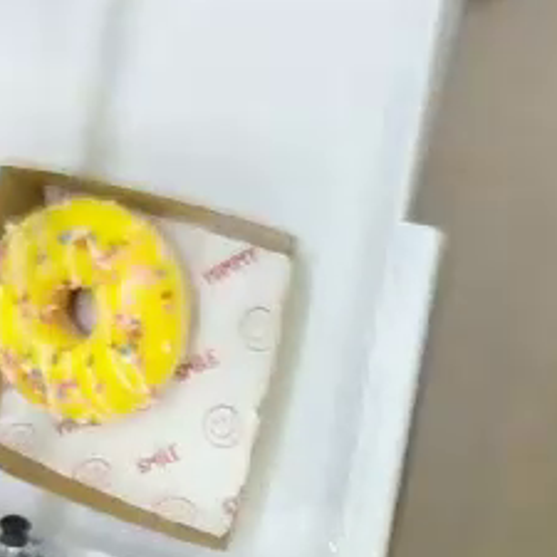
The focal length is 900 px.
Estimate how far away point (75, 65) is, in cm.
37.5
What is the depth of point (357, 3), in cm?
34.5
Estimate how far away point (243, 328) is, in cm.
36.8
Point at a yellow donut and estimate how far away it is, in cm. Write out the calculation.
Pixel: (82, 243)
Opposite edges: (85, 199), (85, 422)
Size in pixels = 422 - 199 = 223 px
Real size ≈ 9.2 cm
Distance from the camera = focal length × real size / size in pixels = 900 × 9.2 / 223 = 37.1 cm
